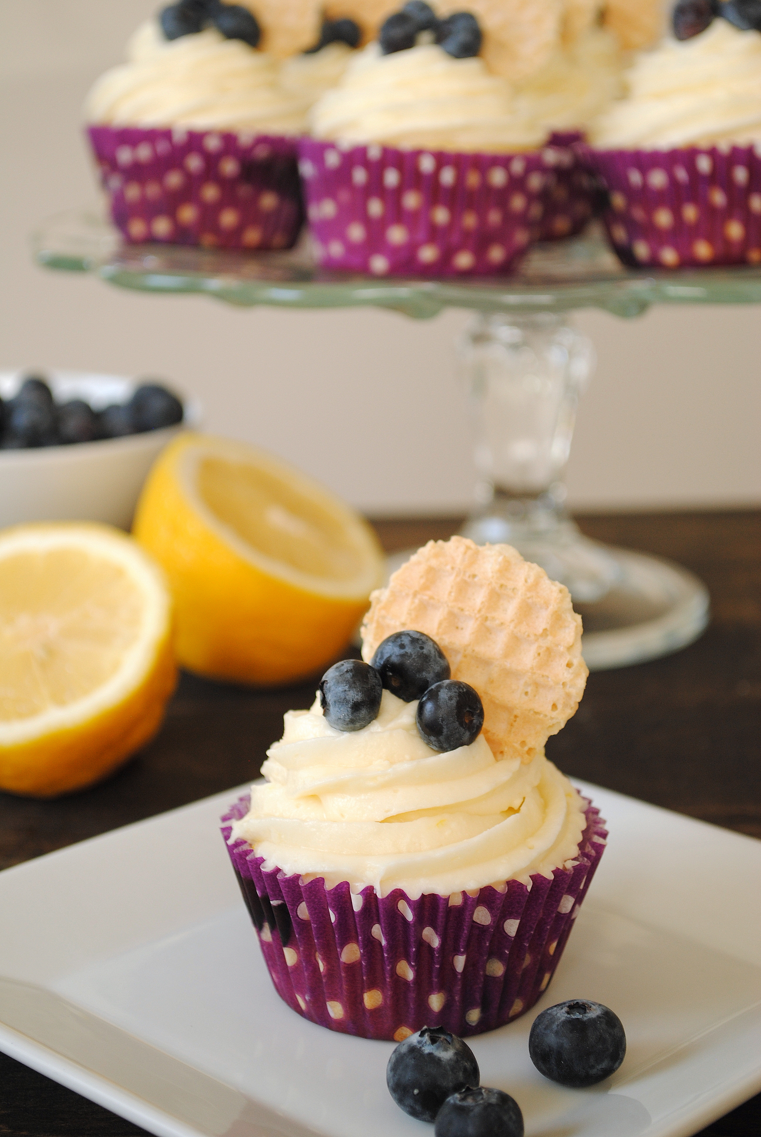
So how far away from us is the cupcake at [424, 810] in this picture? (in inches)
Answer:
Roughly 13.4 inches.
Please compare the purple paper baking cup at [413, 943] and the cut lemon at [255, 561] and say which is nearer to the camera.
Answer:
It's the purple paper baking cup.
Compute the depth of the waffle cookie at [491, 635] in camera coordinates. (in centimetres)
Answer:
The camera is 35.4 centimetres from the waffle cookie at [491, 635].
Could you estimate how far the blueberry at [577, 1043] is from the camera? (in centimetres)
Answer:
About 31.4 centimetres.
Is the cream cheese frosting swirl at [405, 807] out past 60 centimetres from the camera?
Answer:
No
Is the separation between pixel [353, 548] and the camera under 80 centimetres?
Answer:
Yes
